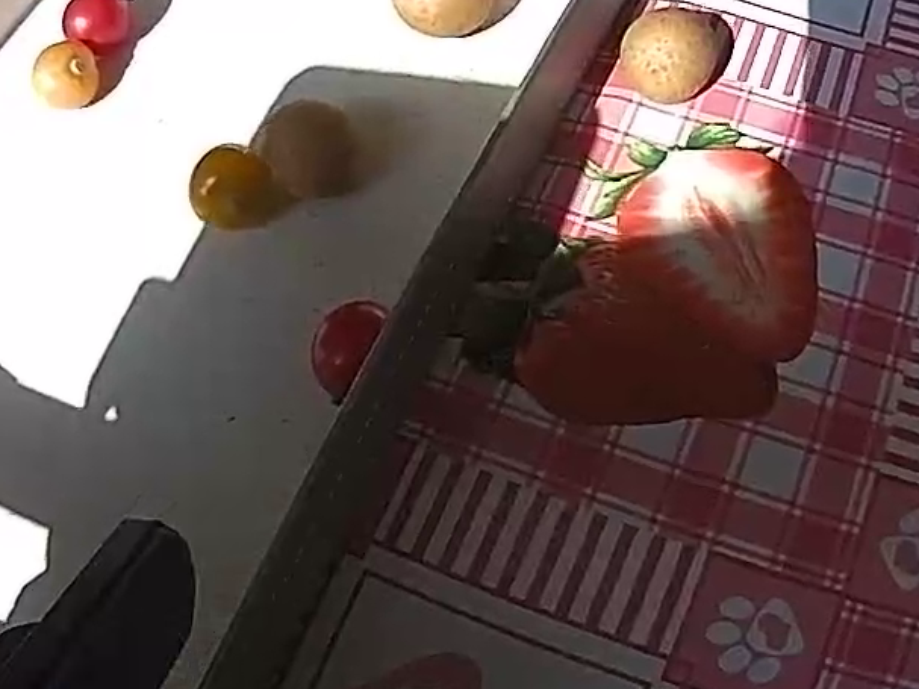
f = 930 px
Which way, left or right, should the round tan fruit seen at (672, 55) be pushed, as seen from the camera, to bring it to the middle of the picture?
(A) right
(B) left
B

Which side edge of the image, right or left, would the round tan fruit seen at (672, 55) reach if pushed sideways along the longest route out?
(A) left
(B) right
A

